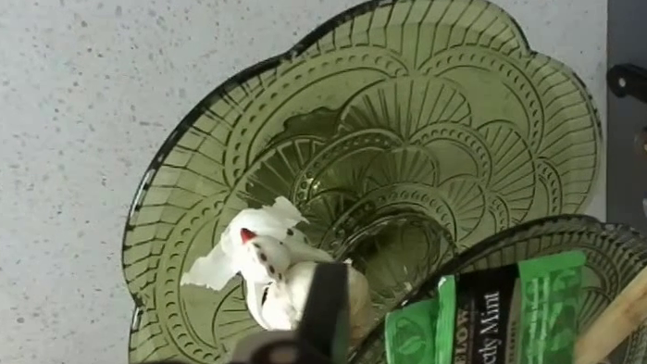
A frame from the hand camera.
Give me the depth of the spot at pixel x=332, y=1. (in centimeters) about 44.0 cm
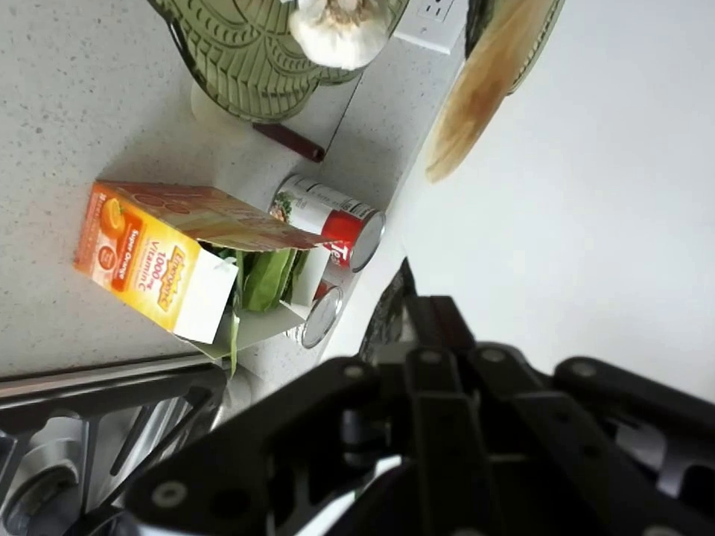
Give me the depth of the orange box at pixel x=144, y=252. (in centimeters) about 35.4 cm
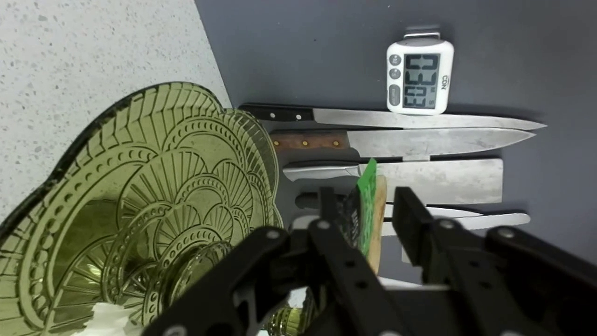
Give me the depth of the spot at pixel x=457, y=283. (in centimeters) about 8.7 cm
